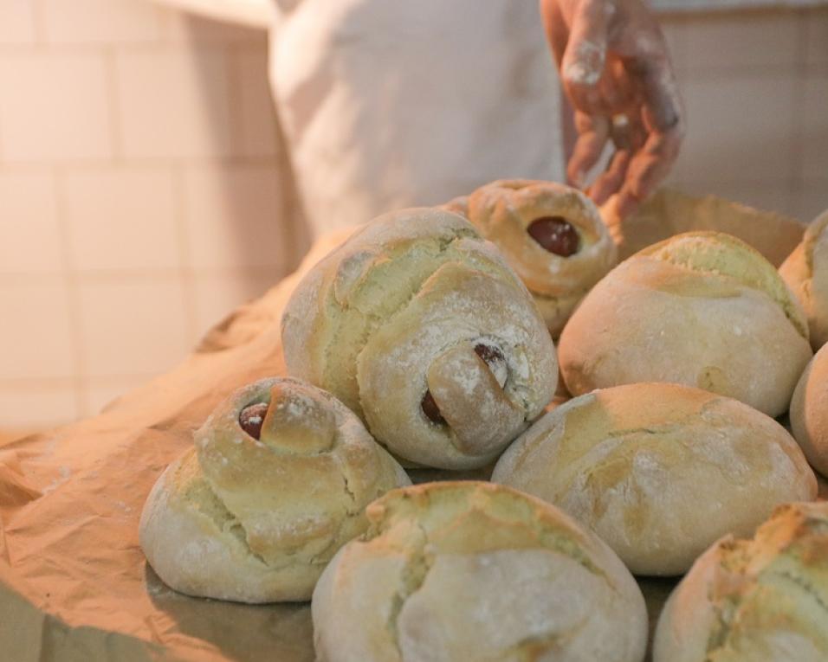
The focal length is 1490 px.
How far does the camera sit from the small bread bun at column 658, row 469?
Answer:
537 mm
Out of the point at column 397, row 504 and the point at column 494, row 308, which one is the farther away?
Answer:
the point at column 494, row 308
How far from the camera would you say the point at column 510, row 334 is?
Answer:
582 mm
